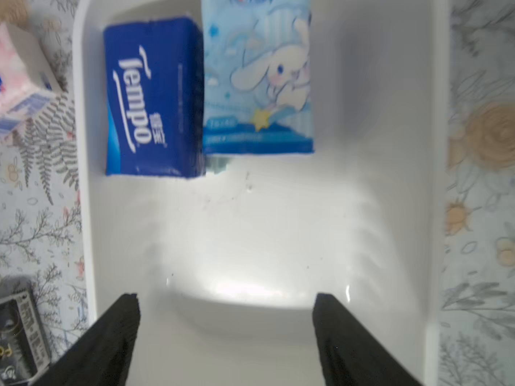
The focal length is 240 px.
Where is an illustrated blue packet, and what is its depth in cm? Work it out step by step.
Location: (257, 16)
Opposite edges: (204, 66), (309, 64)
Span in pixels = sqrt((309 - 204)^2 + (66 - 64)^2) = 105 px
Physical span: about 4.6 cm
Distance from the camera = focal length * physical span / span in pixels = 240 * 4.6 / 105 = 10.5 cm
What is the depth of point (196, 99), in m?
0.121
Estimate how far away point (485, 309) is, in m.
0.154
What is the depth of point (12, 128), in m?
0.199
